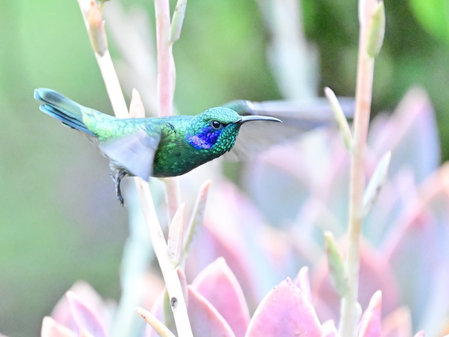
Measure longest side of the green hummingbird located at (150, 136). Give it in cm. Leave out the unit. 10.2
